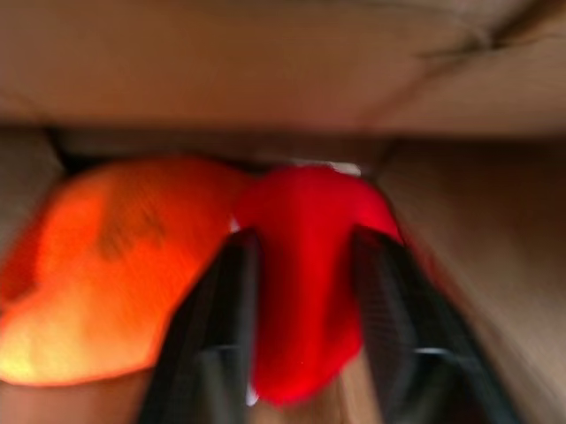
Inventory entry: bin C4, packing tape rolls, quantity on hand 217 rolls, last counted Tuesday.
So how far is the red plush toy located at (309,256) from the spot at pixel (223,278)?
Answer:
Between the red plush toy located at (309,256) and the spot at pixel (223,278), the distance is 2.4 cm.
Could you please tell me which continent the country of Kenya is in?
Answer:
Kenya is in Africa.
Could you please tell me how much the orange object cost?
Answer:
Sorry, I can't tell from the photo.
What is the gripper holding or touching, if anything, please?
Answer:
It seems to be a red, soft-looking object.
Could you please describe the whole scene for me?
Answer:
The view looks down into what appears to be a brown cardboard box, and the picture is quite blurry. Inside are a bright red, soft-looking object and an orange one with a darker patch. Two dark gripper fingers reach in from the bottom of the view.
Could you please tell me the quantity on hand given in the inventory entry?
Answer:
217 rolls
